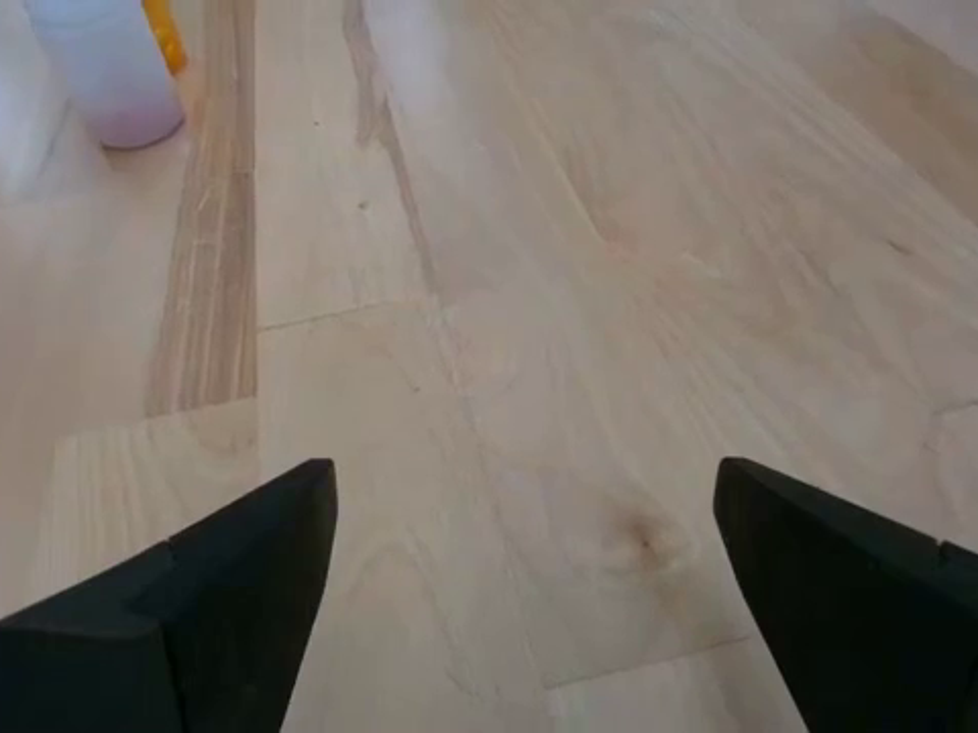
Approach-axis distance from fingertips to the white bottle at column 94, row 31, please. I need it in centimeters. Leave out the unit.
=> 12.9
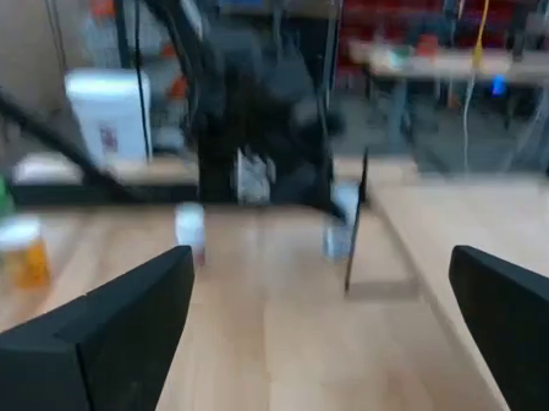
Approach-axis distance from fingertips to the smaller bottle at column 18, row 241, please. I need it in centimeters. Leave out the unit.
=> 27.0
